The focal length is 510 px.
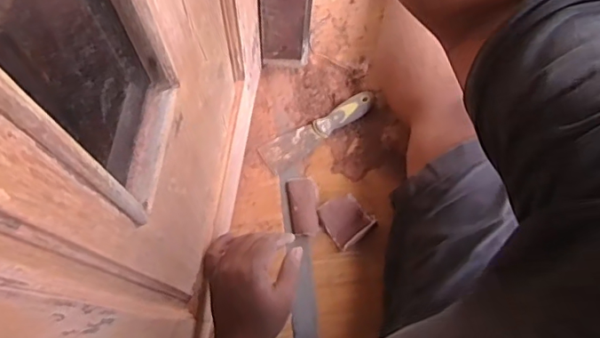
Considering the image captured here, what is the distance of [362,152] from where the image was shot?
2.497ft

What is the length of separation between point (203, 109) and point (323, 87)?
36.8 centimetres

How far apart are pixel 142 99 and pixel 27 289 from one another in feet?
0.547

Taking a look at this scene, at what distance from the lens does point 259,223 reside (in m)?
0.710

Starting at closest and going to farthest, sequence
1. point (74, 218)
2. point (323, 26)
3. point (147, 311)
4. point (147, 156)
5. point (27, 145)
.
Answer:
point (27, 145), point (74, 218), point (147, 156), point (147, 311), point (323, 26)

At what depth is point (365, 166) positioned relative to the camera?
0.757m

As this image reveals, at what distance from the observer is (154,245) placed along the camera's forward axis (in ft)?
1.161

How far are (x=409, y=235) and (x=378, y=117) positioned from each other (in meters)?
0.205

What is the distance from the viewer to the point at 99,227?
0.821ft

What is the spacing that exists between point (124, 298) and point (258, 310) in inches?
8.51

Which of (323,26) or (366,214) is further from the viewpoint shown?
(323,26)

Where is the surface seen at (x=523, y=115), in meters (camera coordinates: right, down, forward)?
(0.119, -0.029, 0.270)

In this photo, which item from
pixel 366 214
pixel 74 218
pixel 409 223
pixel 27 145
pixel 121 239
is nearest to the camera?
pixel 27 145

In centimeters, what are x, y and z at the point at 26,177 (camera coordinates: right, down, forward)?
(-9.5, 0.3, 17.6)

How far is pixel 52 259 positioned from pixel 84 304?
0.091 feet

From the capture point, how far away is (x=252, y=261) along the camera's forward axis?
523mm

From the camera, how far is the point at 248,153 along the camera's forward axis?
0.738 m

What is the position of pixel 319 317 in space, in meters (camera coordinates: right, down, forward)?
(0.026, 0.199, 0.683)

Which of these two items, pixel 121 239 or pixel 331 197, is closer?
pixel 121 239

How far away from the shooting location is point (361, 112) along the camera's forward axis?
0.761m

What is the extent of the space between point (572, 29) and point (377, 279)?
1.608ft

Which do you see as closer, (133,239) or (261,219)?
(133,239)

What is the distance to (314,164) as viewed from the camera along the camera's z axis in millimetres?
744
